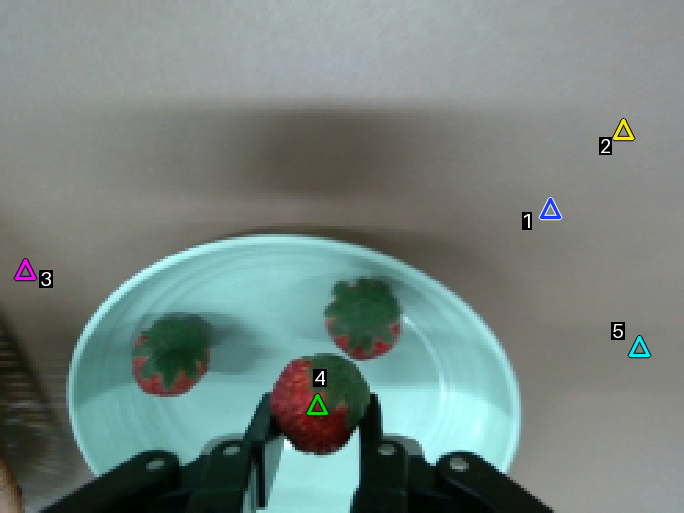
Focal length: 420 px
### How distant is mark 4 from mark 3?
5.8 in

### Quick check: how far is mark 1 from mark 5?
3.4 in

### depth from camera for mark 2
6.0 in

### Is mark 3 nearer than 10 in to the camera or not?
yes

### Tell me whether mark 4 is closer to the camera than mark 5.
yes

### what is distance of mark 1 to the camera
6.5 in

